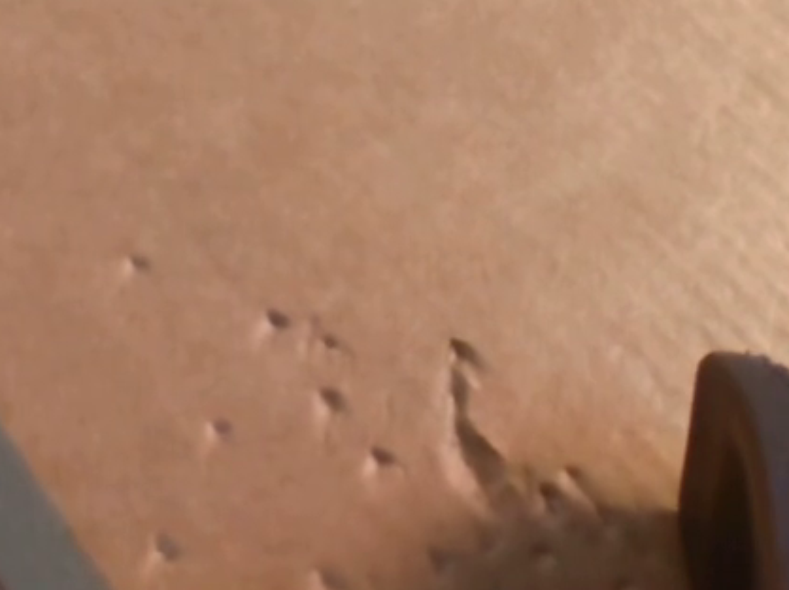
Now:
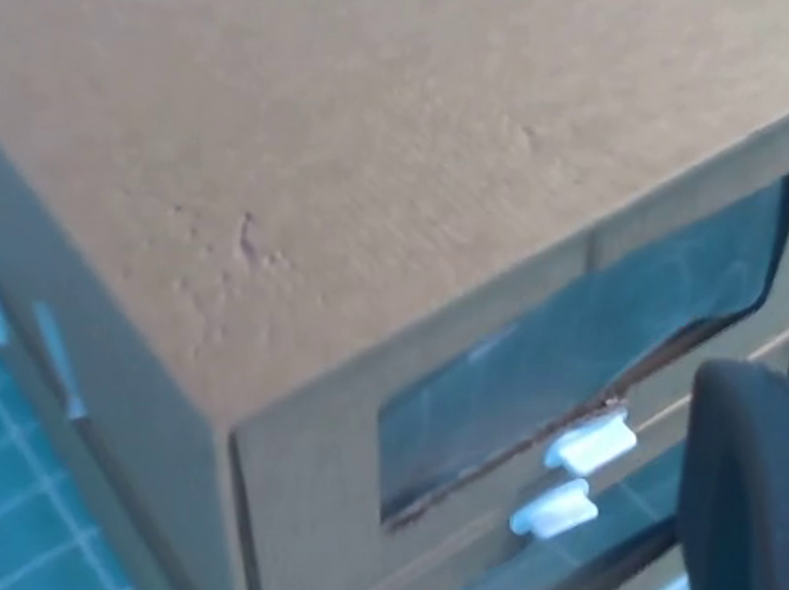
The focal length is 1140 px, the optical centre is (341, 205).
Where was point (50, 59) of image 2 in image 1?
out of view
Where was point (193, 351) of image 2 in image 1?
out of view
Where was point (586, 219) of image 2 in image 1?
out of view
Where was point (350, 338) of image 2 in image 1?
out of view
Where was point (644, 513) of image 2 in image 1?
out of view
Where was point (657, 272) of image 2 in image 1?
out of view
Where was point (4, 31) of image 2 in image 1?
out of view
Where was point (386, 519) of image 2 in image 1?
out of view
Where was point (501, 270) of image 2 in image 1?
out of view
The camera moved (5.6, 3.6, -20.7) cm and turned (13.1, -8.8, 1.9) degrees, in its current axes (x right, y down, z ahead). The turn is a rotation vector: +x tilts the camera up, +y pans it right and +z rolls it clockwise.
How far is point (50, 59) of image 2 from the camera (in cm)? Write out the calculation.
Same point in image 1: out of view, so can't triangulate
Depth by eye ~ 37.7 cm
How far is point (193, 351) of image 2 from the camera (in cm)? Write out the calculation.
Same point in image 1: out of view, so can't triangulate
Depth by eye ~ 29.7 cm
